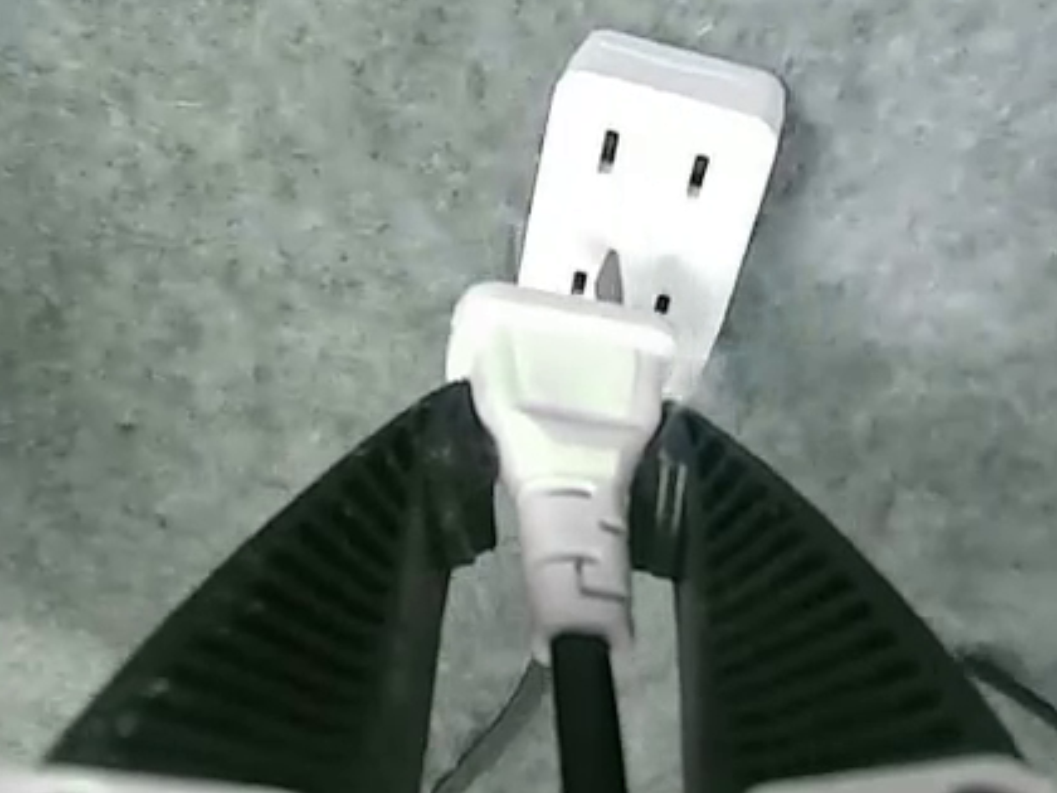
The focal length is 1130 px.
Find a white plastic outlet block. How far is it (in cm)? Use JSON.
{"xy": [658, 152], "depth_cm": 14.8}
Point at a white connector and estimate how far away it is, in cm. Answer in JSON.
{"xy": [564, 368], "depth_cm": 12.6}
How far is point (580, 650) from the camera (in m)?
0.11
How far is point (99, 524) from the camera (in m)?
0.23
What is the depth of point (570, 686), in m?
0.11
